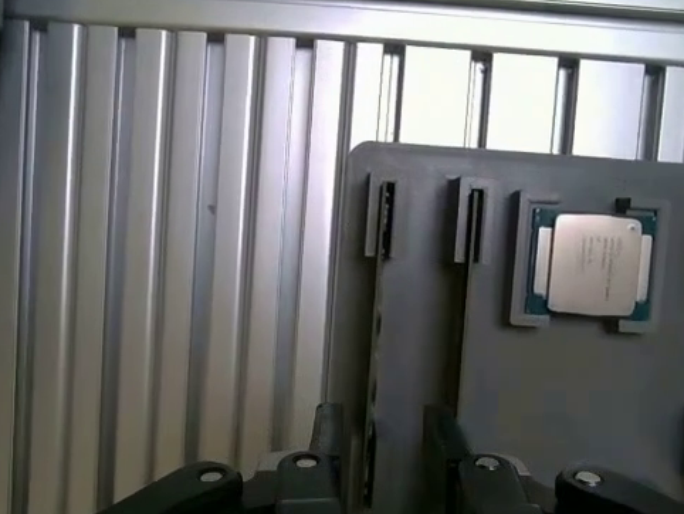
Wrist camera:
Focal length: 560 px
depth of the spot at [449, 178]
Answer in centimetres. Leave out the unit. 24.8
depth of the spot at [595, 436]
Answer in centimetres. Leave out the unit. 25.2
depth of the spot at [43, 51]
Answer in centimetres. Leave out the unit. 25.5
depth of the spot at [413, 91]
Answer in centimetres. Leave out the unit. 25.4
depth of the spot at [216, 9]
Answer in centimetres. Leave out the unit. 25.3
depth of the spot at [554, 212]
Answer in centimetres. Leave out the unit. 23.8
